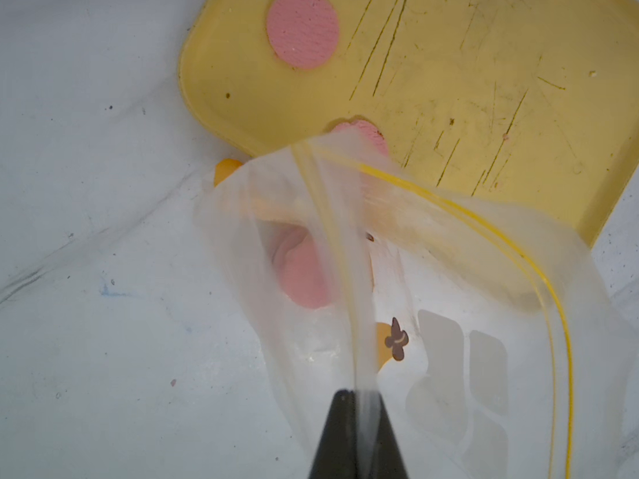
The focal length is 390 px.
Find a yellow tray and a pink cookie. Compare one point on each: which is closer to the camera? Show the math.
Yellow tray: pixel (507, 64), depth ≈ 26.8 cm
Pink cookie: pixel (302, 20), depth ≈ 23.1 cm
Depths: 23.1 < 26.8
Closer: pink cookie
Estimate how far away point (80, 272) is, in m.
0.23
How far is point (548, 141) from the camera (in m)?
0.28
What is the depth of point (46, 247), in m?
0.22
